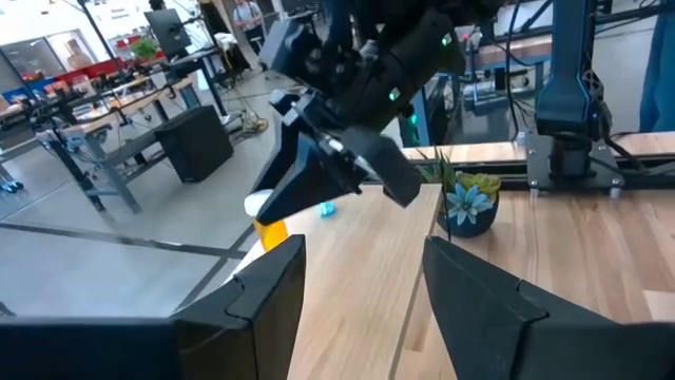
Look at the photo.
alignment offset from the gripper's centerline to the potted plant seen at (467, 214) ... 6.4 inches right; 5.2 inches down.
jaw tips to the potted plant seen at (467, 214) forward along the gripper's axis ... 13.1 inches.
